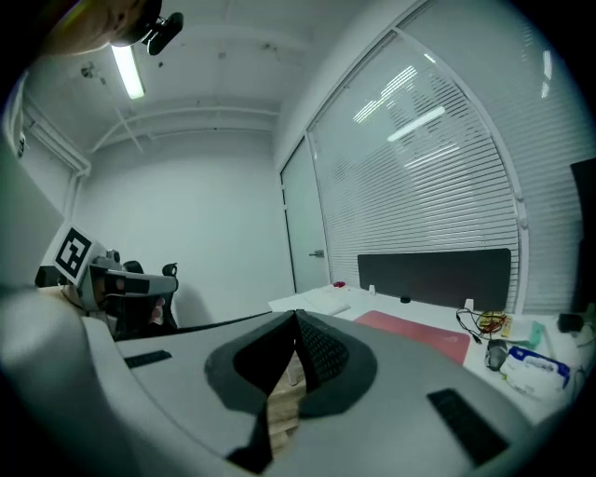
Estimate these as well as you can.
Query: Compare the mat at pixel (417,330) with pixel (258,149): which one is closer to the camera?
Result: The mat at pixel (417,330)
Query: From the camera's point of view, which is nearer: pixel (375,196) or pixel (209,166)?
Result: Pixel (375,196)
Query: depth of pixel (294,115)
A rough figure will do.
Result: 1.4 m
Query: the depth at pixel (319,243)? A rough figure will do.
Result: 1.3 m
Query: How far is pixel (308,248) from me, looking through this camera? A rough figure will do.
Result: 1.6 m
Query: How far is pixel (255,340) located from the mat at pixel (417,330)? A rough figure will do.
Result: 0.6 m
